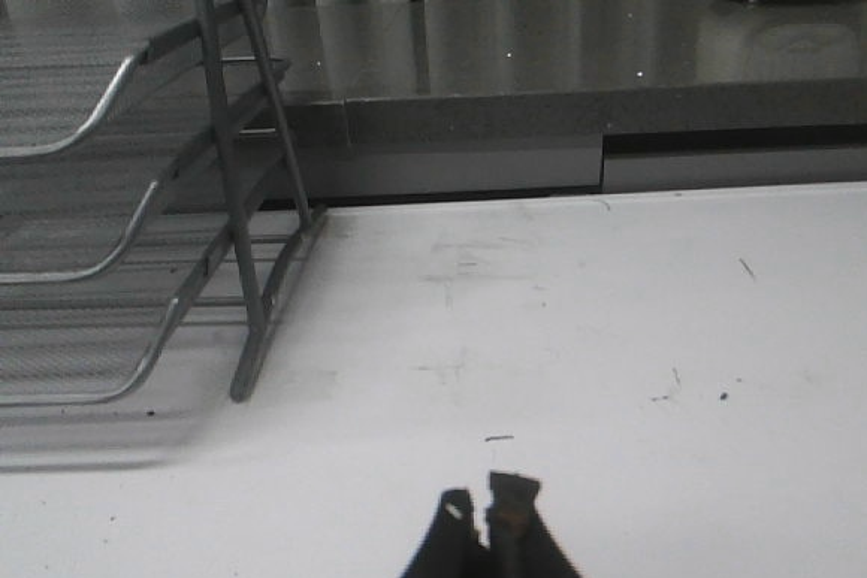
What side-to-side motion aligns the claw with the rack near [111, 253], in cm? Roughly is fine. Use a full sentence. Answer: The left/right displacement of the rack near [111, 253] relative to the tool tip is 18 centimeters left.
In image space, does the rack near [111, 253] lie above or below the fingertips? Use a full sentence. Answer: The rack near [111, 253] appears above the fingertips in the camera image.
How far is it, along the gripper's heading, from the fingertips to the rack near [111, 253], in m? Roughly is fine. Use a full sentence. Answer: In the gripper's forward direction, the gap from the tips to the rack near [111, 253] measures 0.24 meters.
